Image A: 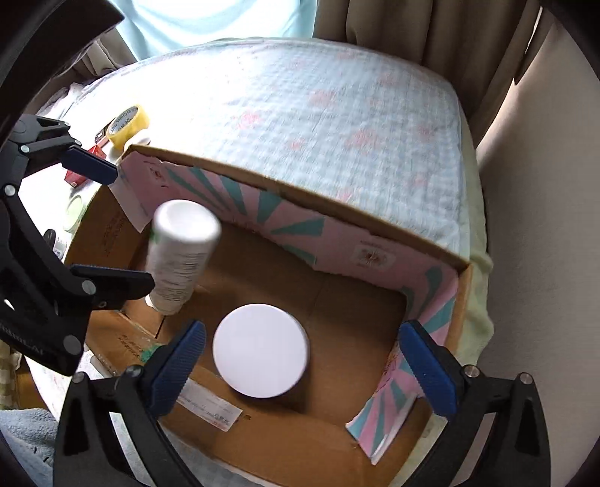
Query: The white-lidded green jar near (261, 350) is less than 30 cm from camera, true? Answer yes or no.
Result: yes
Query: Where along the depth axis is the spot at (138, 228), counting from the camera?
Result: 21.3 cm, roughly.
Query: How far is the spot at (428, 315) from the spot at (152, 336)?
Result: My estimate is 26.4 cm.
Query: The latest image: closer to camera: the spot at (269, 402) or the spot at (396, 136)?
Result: The spot at (269, 402) sits closer.
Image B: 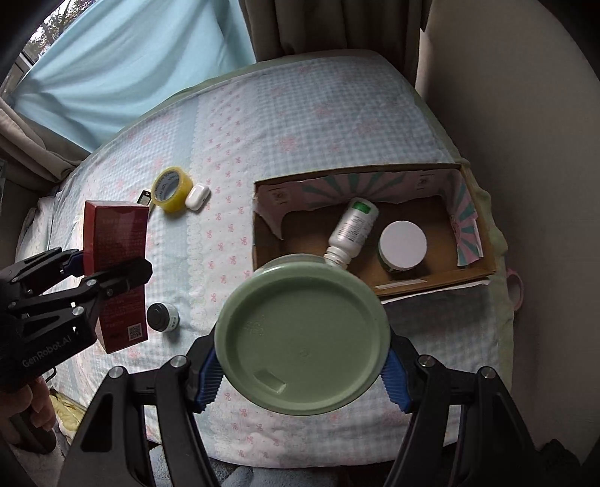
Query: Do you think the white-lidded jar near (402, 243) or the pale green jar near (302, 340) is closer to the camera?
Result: The pale green jar sits closer.
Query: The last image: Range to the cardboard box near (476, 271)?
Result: 24.5 cm from the camera.
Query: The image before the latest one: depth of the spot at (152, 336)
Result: It's roughly 20.3 cm from the lens.
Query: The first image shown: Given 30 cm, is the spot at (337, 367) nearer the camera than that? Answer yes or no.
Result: yes
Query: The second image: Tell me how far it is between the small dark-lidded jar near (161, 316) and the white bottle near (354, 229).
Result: They're about 36.3 cm apart.
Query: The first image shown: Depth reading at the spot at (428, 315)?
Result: Maybe 14.3 cm.
